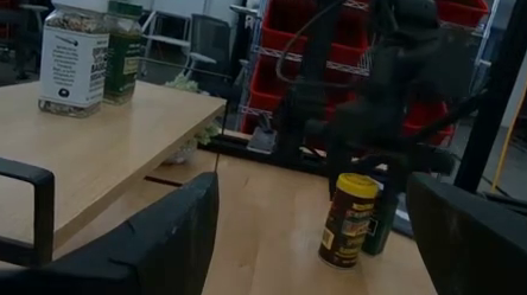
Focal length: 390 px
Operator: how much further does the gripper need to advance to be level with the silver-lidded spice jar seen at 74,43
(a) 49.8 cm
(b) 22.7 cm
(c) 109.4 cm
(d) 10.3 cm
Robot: b
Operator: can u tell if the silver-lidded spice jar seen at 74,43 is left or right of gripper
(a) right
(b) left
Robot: b
